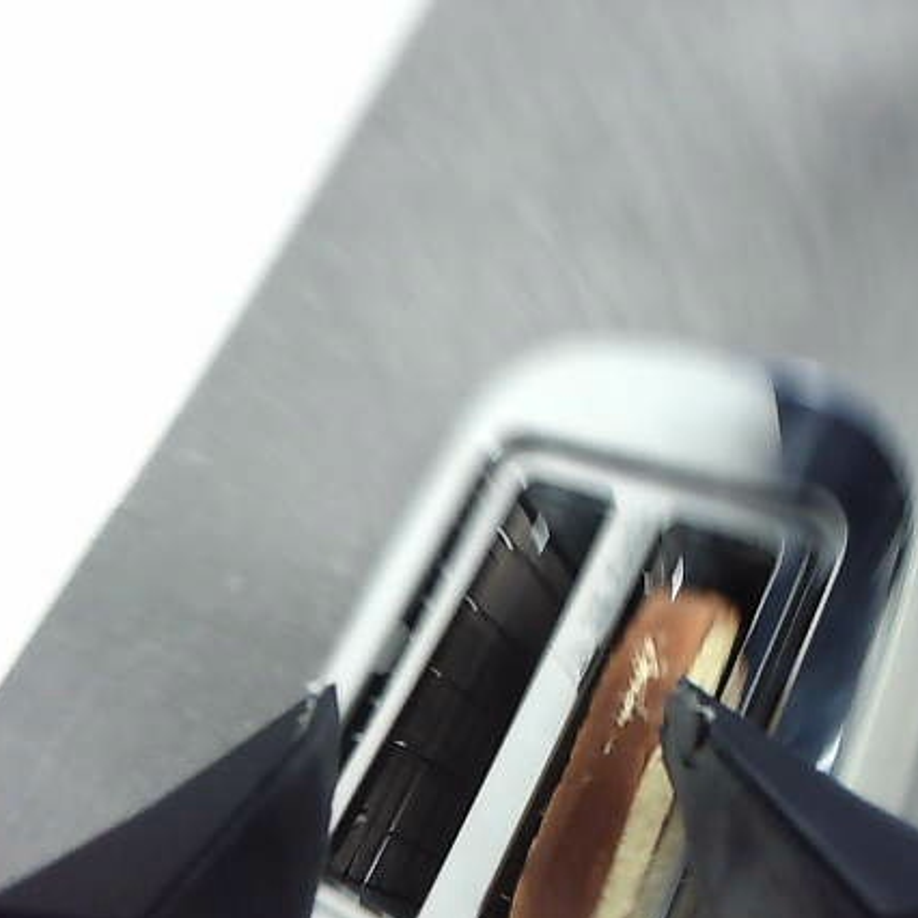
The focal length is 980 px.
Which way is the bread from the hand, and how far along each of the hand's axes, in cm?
1.9 cm right, then 7.0 cm down, then 5.8 cm forward.
